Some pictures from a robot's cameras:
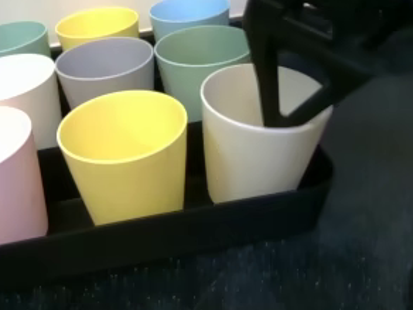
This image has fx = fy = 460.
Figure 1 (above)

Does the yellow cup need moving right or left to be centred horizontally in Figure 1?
right
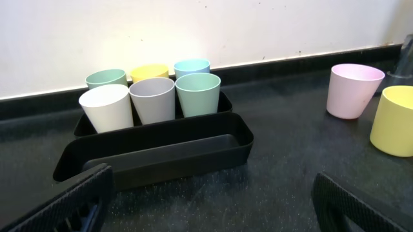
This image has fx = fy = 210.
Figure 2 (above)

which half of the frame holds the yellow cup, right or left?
right
